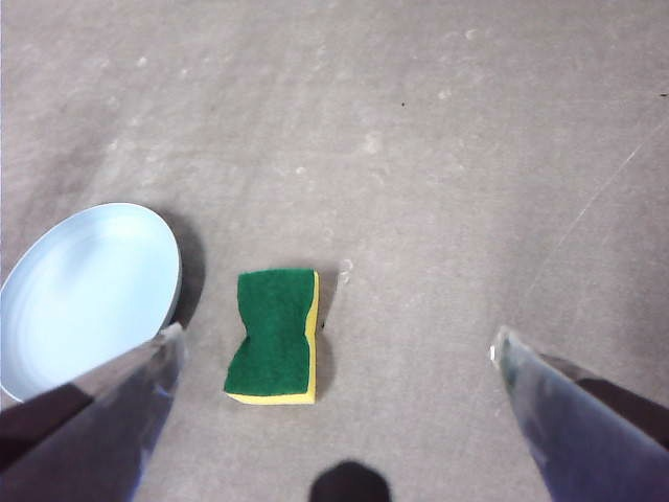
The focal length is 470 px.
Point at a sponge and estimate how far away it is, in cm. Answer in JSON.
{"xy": [273, 366], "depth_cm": 34.7}
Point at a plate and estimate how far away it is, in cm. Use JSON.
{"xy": [91, 292], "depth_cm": 46.1}
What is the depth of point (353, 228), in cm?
42.3
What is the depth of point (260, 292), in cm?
37.5
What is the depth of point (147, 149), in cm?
54.3
